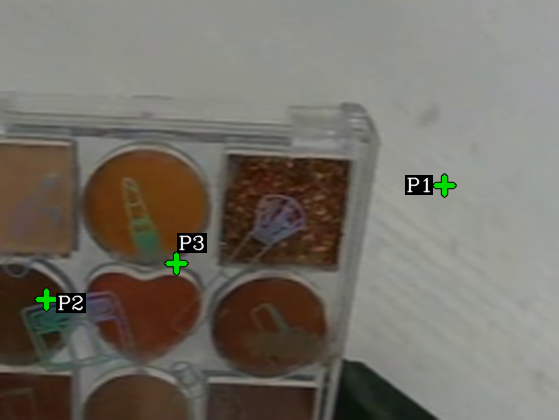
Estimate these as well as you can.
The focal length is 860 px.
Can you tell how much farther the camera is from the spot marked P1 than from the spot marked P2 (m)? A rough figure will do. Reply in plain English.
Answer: About 0.11 metres further away.
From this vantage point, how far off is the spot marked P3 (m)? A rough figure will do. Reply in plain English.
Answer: 0.13 metres from the camera.
